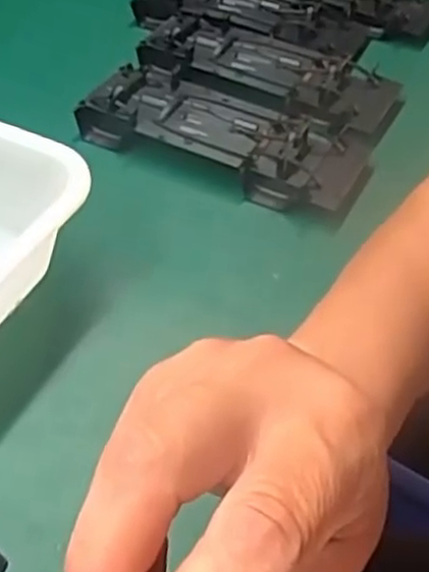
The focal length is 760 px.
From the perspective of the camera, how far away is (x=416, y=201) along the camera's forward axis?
0.36 metres

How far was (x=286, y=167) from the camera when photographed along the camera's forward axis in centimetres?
47.0

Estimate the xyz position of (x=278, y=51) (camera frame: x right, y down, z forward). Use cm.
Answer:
(5.0, -18.1, 56.7)

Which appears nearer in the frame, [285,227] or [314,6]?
[285,227]

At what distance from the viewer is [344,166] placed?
1.611 feet

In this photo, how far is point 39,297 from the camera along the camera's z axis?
41.0 centimetres

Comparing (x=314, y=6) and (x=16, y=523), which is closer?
(x=16, y=523)

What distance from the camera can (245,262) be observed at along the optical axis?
1.476 feet

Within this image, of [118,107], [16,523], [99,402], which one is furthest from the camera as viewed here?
[118,107]

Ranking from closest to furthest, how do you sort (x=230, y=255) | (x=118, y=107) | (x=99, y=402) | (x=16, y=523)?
(x=16, y=523) → (x=99, y=402) → (x=230, y=255) → (x=118, y=107)

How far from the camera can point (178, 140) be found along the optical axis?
492mm

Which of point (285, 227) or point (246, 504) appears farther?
point (285, 227)

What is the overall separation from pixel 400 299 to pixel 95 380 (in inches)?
6.55

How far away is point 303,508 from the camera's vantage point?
0.16 m

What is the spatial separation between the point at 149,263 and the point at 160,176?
0.244ft

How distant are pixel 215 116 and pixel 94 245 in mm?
133

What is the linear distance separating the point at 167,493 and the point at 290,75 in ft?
1.43

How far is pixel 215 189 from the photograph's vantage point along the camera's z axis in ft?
1.59

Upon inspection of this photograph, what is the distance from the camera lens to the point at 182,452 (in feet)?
0.55

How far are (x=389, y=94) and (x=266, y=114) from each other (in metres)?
0.11

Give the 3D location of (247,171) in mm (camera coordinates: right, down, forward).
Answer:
(21, -74, 481)

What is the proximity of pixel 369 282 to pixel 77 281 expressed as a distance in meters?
0.18

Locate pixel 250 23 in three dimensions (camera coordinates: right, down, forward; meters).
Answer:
(0.029, -0.213, 0.594)
